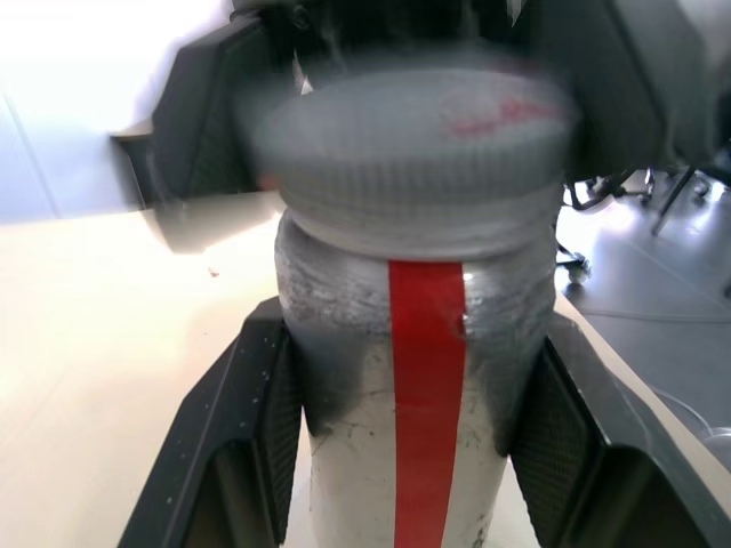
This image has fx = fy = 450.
Question: Looking at this photo, is the point at (69,130) or the point at (327,395) farther from where the picture was taken?
Answer: Out of the point at (69,130) and the point at (327,395), the one further from the camera is the point at (69,130).

Question: Tell me how far into the scene the jar seen at (411,399) sits, measured from the camera.
Answer: From the lens, the jar seen at (411,399) is about 65 mm away.

Question: Work out how far the point at (430,408) is from the camera's viewpoint.
Answer: From the viewpoint of this photo, the point at (430,408) is 66 mm away.

Question: From the camera, how far is the point at (238,388)?
Answer: Relative to the camera, the point at (238,388) sits at a depth of 63 mm.

Question: Measure the jar seen at (411,399) to the point at (287,248), straight line.
Answer: The direct distance between the jar seen at (411,399) and the point at (287,248) works out to 28 mm.

Question: What's the as-the-crow-flies distance from the point at (238,388) to the point at (430,408)?
Answer: Straight-line distance, the point at (238,388) to the point at (430,408): 28 mm.

Question: Where along the depth axis is the point at (287,248), counting from the camera?
Answer: The point at (287,248) appears at a camera distance of 65 mm.

Question: Distance of the point at (409,422) from the lens?
Answer: From the viewpoint of this photo, the point at (409,422) is 67 mm away.

